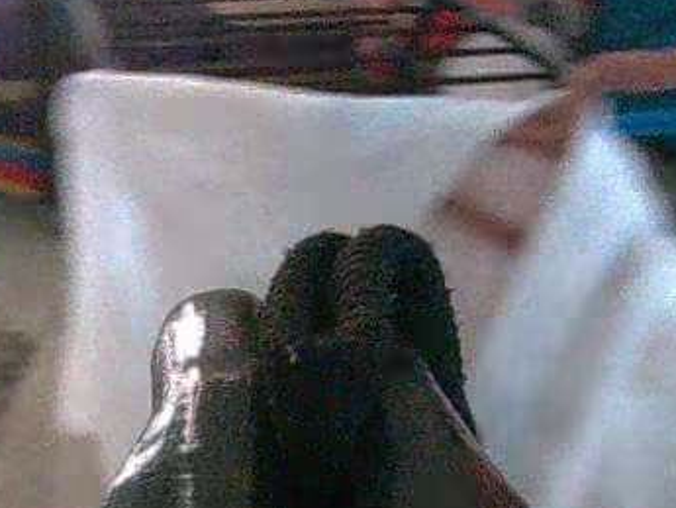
The actual distance between point (432, 310) and point (338, 338) is close to 2 cm.
The z-distance from the camera to point (351, 336) is 7 cm.
The camera sees point (432, 310) at a depth of 8 cm.
Relative to the camera, point (338, 338) sits at a depth of 7 cm.
